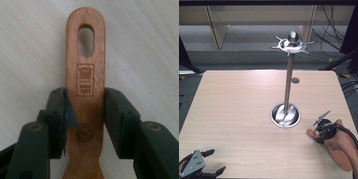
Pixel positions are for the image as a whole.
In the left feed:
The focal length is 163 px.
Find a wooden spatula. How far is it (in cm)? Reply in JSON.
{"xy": [85, 74], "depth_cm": 9.3}
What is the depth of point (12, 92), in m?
0.124
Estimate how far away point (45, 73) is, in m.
0.124
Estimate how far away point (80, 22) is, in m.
0.091
